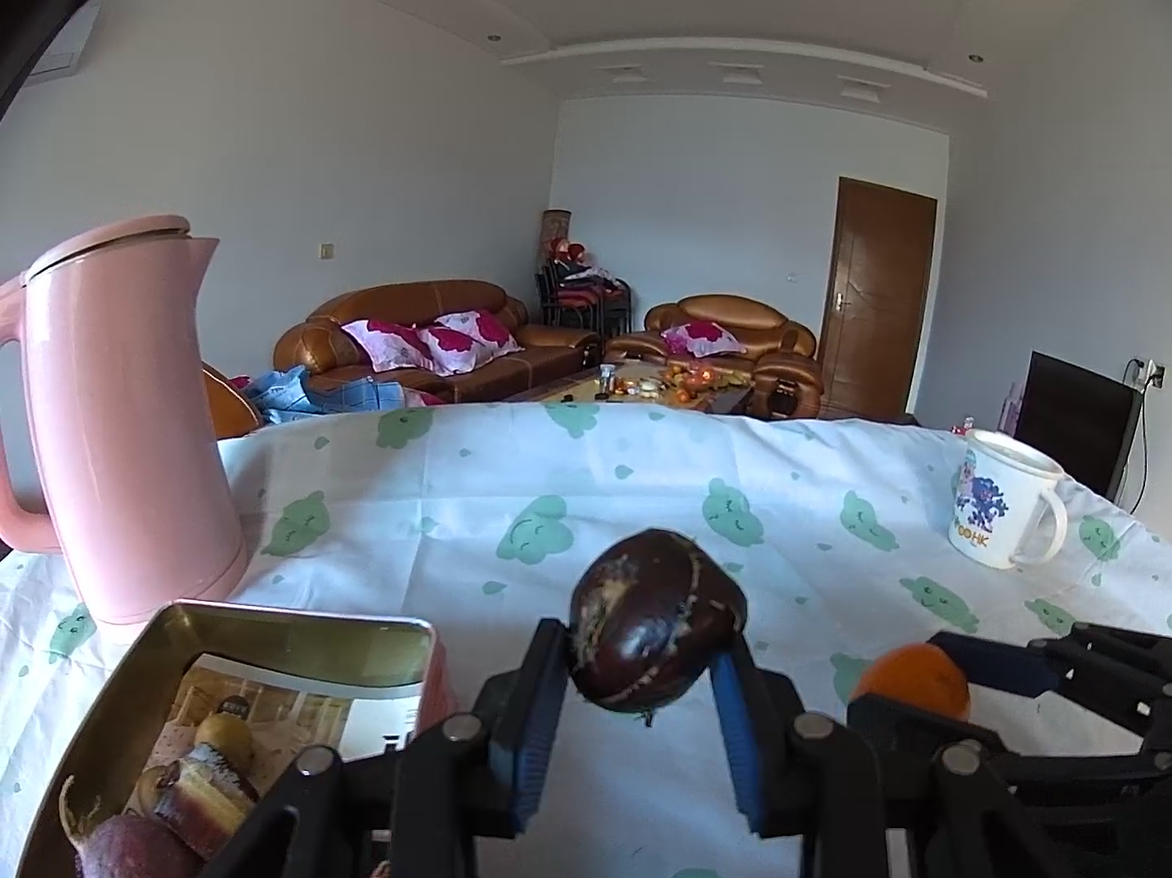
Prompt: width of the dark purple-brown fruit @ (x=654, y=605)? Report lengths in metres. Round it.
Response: approx. 0.04 metres

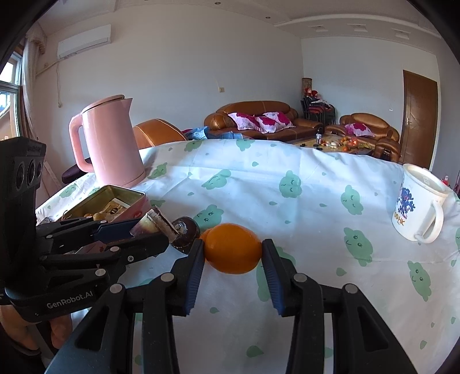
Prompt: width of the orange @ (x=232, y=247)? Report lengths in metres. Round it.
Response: approx. 0.04 metres

